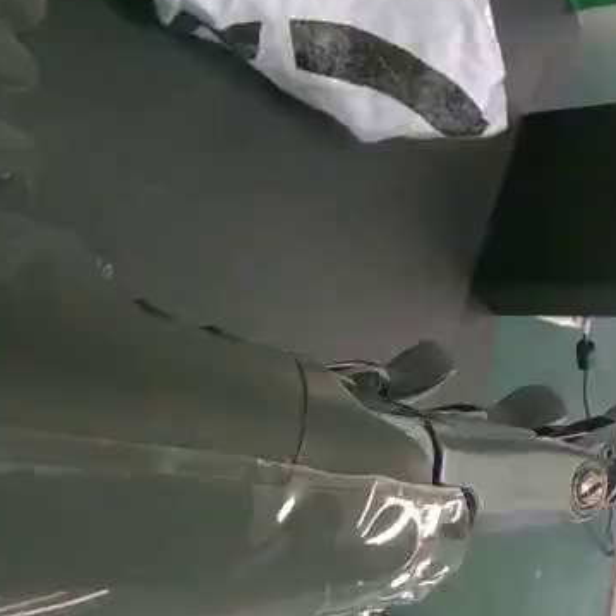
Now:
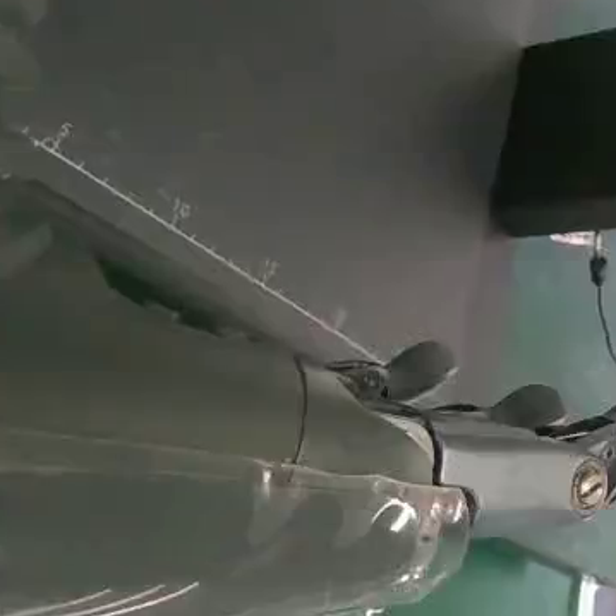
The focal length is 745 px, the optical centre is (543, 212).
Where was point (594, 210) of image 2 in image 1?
[582, 294]
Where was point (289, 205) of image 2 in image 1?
[239, 271]
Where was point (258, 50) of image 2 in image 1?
[222, 103]
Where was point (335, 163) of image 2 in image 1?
[299, 228]
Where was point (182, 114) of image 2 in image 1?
[122, 168]
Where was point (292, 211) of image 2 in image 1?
[242, 279]
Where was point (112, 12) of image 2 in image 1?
[50, 53]
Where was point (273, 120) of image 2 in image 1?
[231, 179]
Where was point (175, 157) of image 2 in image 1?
[108, 214]
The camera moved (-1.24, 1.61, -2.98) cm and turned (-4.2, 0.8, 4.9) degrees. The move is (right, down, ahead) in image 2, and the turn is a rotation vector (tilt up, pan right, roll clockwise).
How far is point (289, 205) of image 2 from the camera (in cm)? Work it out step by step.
In image 1: (239, 271)
Lens distortion: small
Corrected for the turn = (239, 271) rotated by (4.2, -0.8, -4.9) degrees = (232, 243)
Shift in x = 232 − 289 = -57 px
Pixels from centre = 232 − 543 = -311 px
Depth = (focal length × move right − pixels from centre × move ahead) ÷ shift = (745 × (-1.24) − (-311) × (-2.98)) ÷ (-57) = (-923.8 − 926.78) ÷ (-57) = -1850.58 ÷ (-57) = 32.5 cm
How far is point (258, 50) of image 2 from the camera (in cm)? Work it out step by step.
In image 1: (222, 103)
Lens distortion: small
Corrected for the turn = (222, 103) rotated by (4.2, -0.8, -4.9) degrees = (195, 75)
Shift in x = 195 − 258 = -63 px
Pixels from centre = 195 − 543 = -348 px
Depth = (focal length × move right − pixels from centre × move ahead) ÷ shift = (745 × (-1.24) − (-348) × (-2.98)) ÷ (-63) = (-923.8 − 1037.04) ÷ (-63) = -1960.84 ÷ (-63) = 31.1 cm
